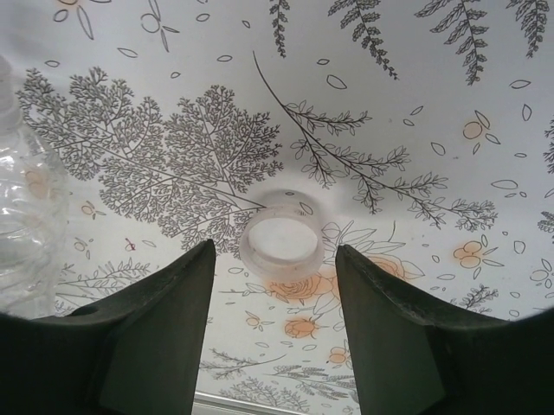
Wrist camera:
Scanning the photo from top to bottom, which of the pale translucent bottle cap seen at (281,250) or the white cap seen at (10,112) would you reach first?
the white cap
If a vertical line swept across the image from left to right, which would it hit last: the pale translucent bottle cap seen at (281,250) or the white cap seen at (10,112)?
the pale translucent bottle cap
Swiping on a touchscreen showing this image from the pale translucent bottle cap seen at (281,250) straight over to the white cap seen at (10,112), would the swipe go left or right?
left
